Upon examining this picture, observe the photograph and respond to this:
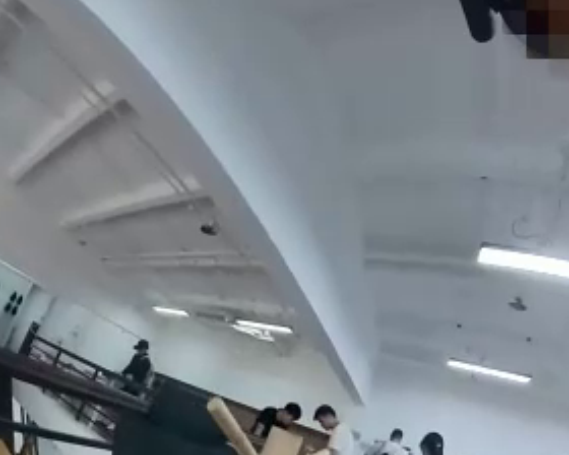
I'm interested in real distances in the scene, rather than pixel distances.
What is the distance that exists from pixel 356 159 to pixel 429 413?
14.445 feet

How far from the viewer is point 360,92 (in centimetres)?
280.1

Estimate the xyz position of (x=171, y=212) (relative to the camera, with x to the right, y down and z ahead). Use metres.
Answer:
(-1.690, -0.298, 4.657)

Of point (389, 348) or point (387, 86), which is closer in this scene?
point (387, 86)

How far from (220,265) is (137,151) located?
87.79 inches

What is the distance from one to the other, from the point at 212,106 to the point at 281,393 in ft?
17.568

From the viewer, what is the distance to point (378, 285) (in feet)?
14.987

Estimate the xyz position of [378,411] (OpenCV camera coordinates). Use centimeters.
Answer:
(186.8, 306.0, 493.2)

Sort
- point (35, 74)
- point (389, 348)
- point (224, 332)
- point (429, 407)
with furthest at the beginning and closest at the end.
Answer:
point (224, 332) → point (389, 348) → point (429, 407) → point (35, 74)

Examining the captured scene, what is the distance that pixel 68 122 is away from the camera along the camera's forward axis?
373.5 cm

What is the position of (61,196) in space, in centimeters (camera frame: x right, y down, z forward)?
(-411.3, -90.1, 509.4)

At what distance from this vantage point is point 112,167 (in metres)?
4.317

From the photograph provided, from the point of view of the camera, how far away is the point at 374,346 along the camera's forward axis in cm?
524.0

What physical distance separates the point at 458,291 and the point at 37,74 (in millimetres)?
5939

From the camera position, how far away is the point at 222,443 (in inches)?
37.41

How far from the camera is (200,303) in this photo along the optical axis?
20.460ft

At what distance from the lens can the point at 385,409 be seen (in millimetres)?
4949

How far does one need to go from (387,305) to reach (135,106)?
14.794ft

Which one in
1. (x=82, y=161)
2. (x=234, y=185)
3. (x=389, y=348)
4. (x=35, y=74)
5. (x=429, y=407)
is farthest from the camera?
(x=389, y=348)

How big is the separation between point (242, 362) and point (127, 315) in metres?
2.968

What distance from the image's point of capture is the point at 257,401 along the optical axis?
5.345 meters

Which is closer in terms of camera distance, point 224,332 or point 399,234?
point 399,234

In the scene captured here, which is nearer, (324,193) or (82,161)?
(324,193)
